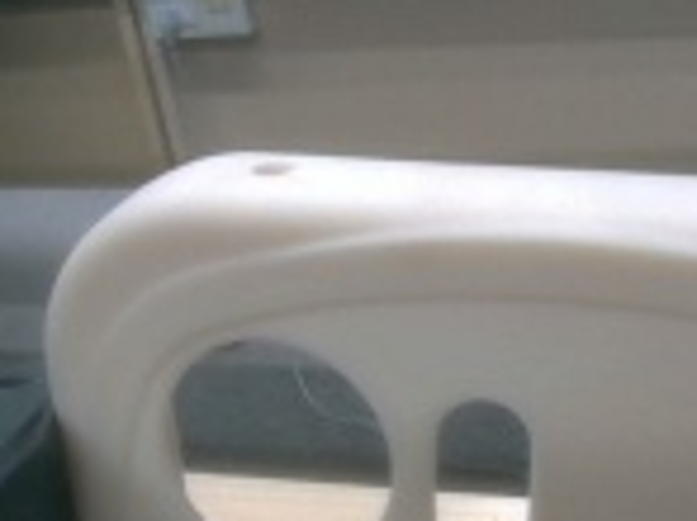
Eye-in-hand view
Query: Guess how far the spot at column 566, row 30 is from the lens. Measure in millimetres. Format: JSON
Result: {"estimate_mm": 1519}
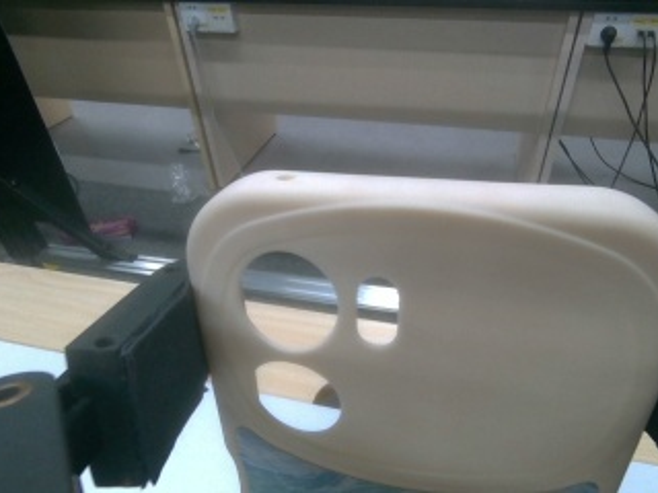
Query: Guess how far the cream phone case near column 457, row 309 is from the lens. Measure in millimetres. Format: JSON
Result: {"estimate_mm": 70}
